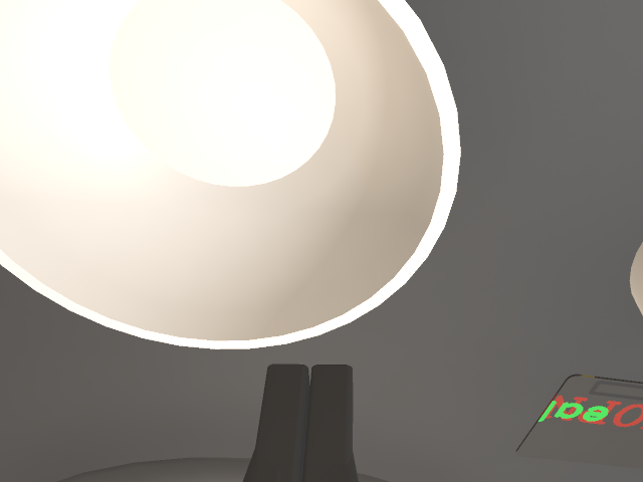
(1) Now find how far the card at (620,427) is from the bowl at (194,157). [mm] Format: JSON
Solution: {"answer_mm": 189}
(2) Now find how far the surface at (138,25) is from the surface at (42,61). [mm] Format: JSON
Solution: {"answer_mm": 20}
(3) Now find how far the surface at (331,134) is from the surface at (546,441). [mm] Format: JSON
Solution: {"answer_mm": 162}
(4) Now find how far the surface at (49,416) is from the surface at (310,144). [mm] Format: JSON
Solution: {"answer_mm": 159}
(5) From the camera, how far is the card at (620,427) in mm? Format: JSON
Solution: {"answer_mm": 219}
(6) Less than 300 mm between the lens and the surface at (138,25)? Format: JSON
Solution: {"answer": true}
